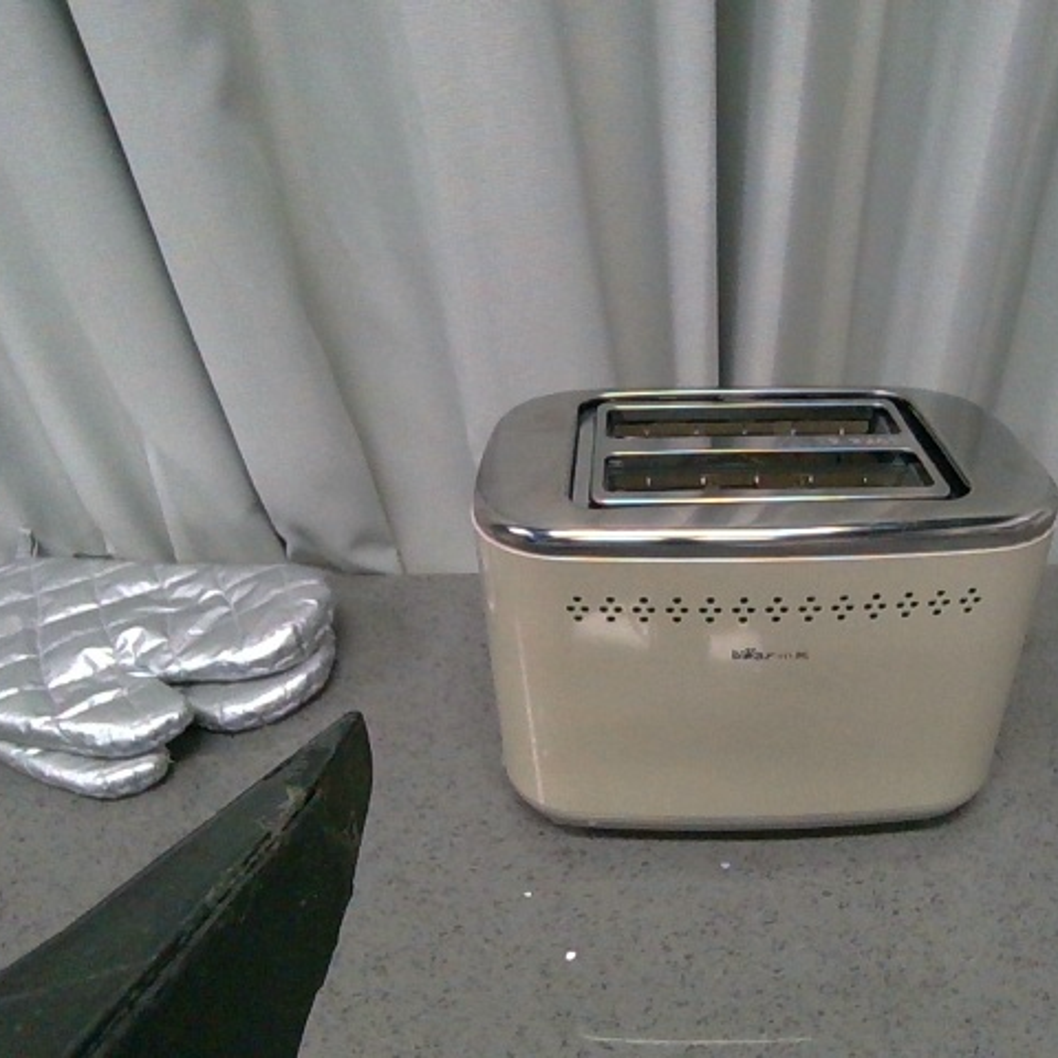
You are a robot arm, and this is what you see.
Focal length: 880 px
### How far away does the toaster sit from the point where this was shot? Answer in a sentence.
Its depth is about 34.7 centimetres.

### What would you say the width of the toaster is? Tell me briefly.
Approximately 23.2 centimetres.

